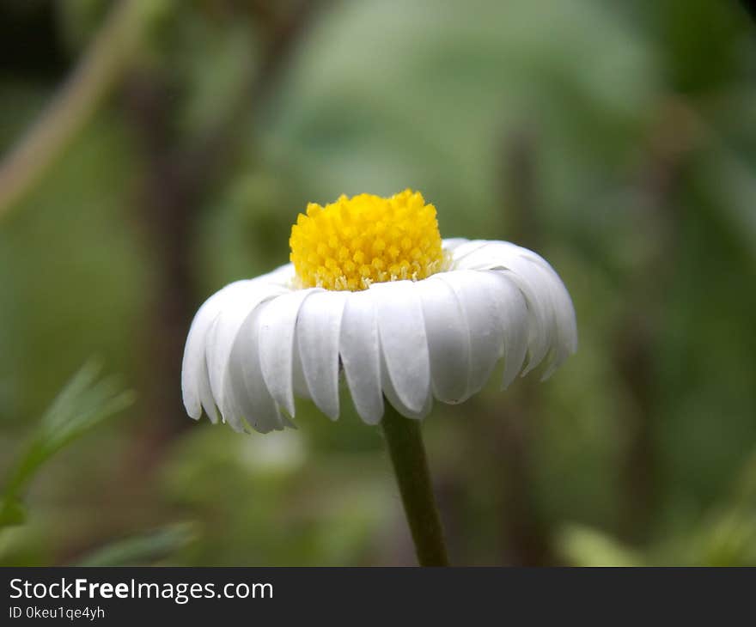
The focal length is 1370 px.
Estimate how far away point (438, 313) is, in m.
0.067
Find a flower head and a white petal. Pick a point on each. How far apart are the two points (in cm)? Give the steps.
Flower head: pixel (374, 320), depth ~ 6.7 cm
White petal: pixel (228, 337), depth ~ 7.0 cm
Gap in the image plane ~ 0.7 cm
Depth gap = 7.0 - 6.7 = 0.3 cm
Distance = sqrt(gap in the image plane**2 + depth gap**2) = sqrt(0.7**2 + 0.3**2) = 0.8 cm
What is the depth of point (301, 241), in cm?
7.6
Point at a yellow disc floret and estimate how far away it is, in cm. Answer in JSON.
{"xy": [366, 241], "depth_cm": 7.5}
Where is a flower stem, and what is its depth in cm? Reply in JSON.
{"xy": [416, 486], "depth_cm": 6.9}
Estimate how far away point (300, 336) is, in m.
0.069
